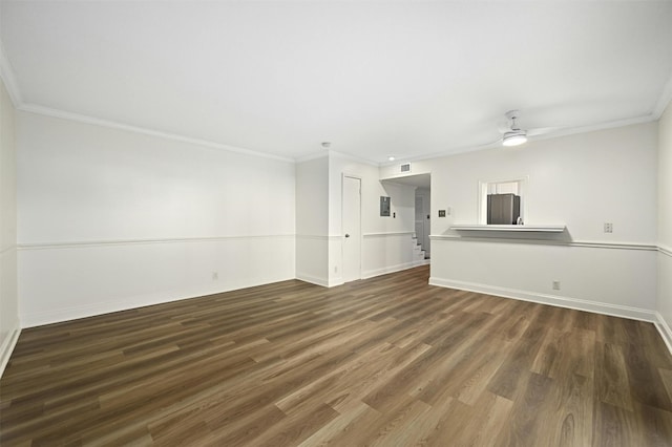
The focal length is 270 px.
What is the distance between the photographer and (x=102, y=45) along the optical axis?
203cm

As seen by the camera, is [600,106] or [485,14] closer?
[485,14]

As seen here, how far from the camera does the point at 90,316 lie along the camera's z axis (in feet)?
11.4

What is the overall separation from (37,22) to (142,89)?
36.8 inches

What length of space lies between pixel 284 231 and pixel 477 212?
3.71 metres

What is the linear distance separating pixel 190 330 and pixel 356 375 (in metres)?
2.06

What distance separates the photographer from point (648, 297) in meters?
3.38

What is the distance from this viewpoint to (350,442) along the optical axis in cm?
152

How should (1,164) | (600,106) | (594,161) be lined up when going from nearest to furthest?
1. (1,164)
2. (600,106)
3. (594,161)

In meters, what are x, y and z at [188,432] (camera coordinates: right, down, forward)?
(-0.87, 1.24, 1.58)

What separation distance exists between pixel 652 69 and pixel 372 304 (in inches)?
149

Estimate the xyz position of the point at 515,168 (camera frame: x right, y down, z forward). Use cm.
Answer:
(291, -90, 436)

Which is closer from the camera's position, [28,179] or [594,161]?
[28,179]

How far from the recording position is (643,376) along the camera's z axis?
218cm

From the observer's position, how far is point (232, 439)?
1.54m

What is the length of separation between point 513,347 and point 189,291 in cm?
446

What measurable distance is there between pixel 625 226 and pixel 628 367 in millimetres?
2155

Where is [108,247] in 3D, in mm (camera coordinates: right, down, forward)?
(-3083, 320, 3641)

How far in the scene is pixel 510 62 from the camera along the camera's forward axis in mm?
2219

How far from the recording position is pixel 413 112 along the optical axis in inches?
129

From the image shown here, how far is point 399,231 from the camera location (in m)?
6.87

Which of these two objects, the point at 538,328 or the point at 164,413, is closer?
the point at 164,413

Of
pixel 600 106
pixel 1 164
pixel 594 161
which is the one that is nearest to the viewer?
pixel 1 164
